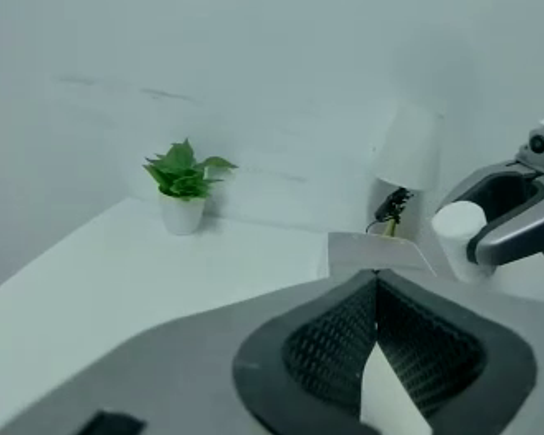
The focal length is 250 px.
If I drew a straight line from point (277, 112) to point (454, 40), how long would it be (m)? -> Roughly 0.542 meters.
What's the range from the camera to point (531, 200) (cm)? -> I'd say 11.7 centimeters.
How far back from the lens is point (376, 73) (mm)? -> About 515 millimeters.
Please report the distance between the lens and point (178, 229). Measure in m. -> Roughly 0.611 meters from the viewpoint.
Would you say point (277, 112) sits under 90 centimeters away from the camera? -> yes
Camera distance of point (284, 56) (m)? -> The depth is 0.535 meters.
